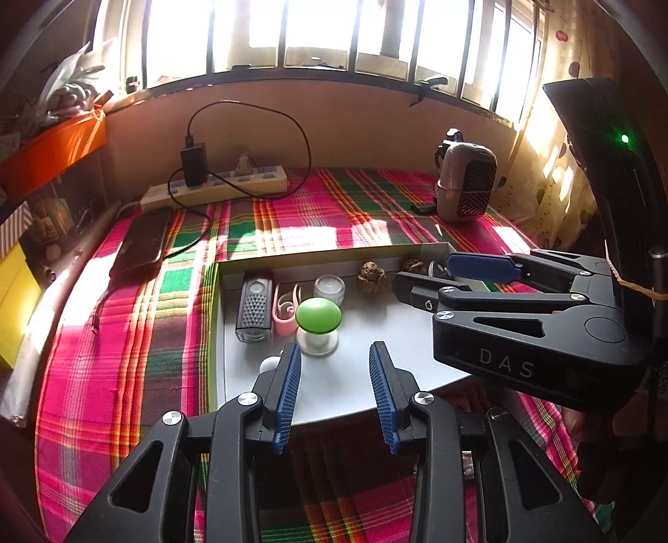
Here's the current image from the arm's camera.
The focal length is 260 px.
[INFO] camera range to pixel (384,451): 142 millimetres.
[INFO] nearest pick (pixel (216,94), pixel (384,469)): Pixel (384,469).
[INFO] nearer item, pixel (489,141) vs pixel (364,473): Pixel (364,473).
